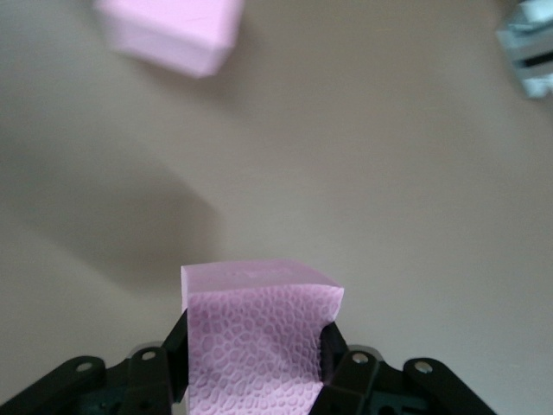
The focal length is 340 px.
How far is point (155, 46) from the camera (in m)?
0.20
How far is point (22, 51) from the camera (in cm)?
20.4
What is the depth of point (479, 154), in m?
0.33
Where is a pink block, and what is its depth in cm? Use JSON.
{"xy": [260, 313], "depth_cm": 13.0}
